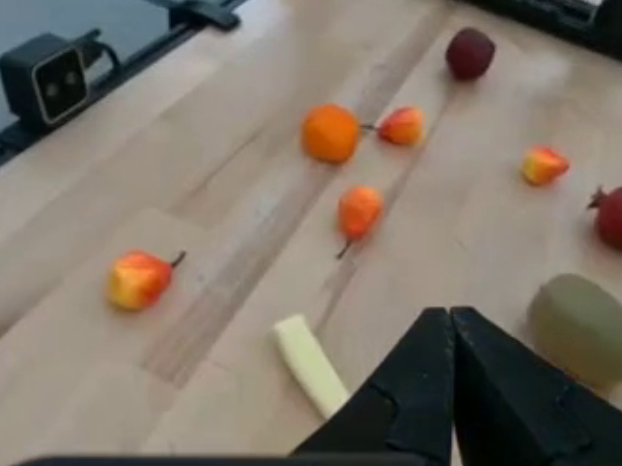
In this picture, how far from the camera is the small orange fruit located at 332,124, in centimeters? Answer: Depth: 44.5 cm.
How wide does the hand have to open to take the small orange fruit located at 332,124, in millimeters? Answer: Best guess: 41 mm.
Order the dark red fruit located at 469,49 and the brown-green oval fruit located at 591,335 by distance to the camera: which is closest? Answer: That's the brown-green oval fruit.
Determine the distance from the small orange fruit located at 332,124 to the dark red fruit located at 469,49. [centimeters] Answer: Best guess: 18.4 cm.
